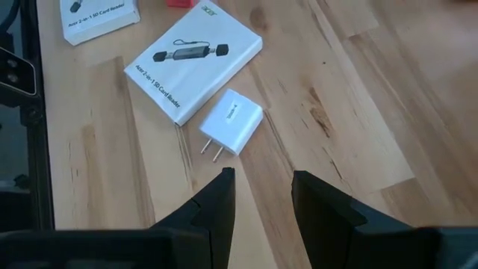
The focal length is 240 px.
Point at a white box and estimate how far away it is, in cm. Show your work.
Location: (187, 66)
Edge pixels: (152, 98), (234, 19)
Size in pixels = √((234 - 152)² + (98 - 19)²) = 114 px
Actual size ≈ 11.4 cm
Depth = focal length · actual size / size in pixels = 240 · 11.4 / 114 = 24.0 cm
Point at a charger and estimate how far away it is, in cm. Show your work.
Location: (231, 122)
Edge pixels: (208, 115), (247, 140)
Size in pixels = √((247 - 208)² + (140 - 115)²) = 46 px
Actual size ≈ 3.9 cm
Depth = focal length · actual size / size in pixels = 240 · 3.9 / 46 = 20.3 cm
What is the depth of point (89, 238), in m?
0.03
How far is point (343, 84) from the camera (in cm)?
22.8
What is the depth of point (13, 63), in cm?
23.9
